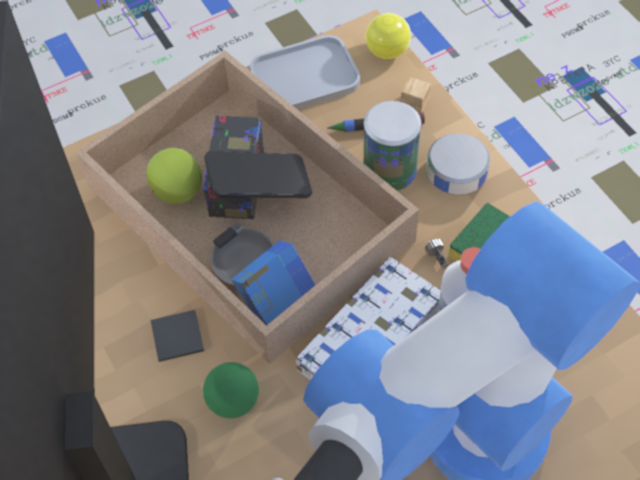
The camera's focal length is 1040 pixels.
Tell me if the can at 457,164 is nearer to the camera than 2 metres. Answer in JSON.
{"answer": true}

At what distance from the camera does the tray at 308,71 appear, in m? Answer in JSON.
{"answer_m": 1.54}

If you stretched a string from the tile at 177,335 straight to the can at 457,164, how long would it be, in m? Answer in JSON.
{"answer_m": 0.44}

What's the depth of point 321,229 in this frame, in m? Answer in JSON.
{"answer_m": 1.39}

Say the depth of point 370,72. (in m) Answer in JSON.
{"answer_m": 1.54}

